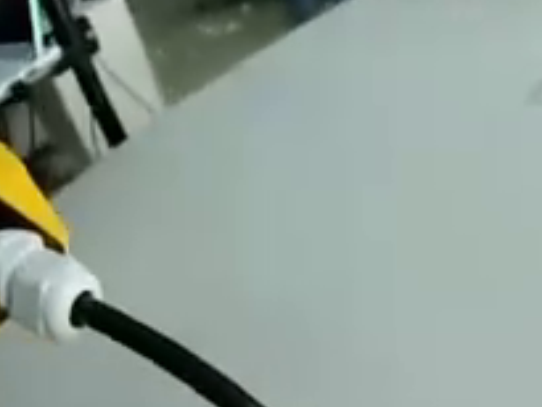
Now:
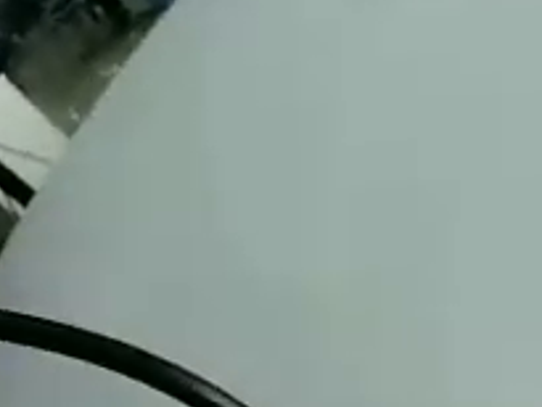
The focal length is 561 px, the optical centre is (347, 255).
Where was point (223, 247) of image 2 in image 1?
[320, 289]
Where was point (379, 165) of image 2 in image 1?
[494, 281]
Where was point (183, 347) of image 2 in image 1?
[252, 368]
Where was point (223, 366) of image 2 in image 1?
[289, 404]
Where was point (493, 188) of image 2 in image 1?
out of view
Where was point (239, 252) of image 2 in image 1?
[335, 302]
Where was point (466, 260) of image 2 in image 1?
out of view
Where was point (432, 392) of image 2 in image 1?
out of view
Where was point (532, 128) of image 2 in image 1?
out of view
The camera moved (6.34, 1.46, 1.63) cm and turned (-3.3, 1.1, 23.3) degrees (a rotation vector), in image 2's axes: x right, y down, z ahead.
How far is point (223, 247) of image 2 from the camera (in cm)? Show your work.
Same point in image 1: (320, 289)
Lens distortion: small
Corrected for the turn = (320, 289) rotated by (3.3, -1.1, -23.3) degrees = (319, 268)
Shift in x = 319 - 223 = 96 px
Pixels from centre = 319 - 347 = -28 px
Depth = (focal length * move right - pixels from centre * move ahead) / shift = (561 * 6.34 - (-28) * 1.63) / 96 = (3556.74 - (-45.64)) / 96 = 3602.38 / 96 = 37.5 cm
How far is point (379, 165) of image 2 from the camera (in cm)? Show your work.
Same point in image 1: (494, 281)
Lens distortion: small
Corrected for the turn = (494, 281) rotated by (3.3, -1.1, -23.3) degrees = (475, 192)
Shift in x = 475 - 379 = 96 px
Pixels from centre = 475 - 347 = 128 px
Depth = (focal length * move right - pixels from centre * move ahead) / shift = (561 * 6.34 - 128 * 1.63) / 96 = (3556.74 - 208.64) / 96 = 3348.1 / 96 = 34.9 cm
